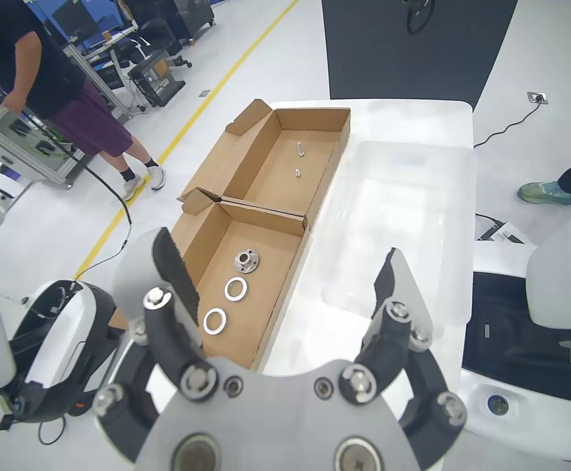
Query: What's the depth to the hub? Measure in cm. No need to be exact. Spell it out.
Result: Forty-six centimetres
Query: How wide should I open the fingers to get around the hub? Measure in cm. No need to be exact. Spell it out.
Result: Six centimetres
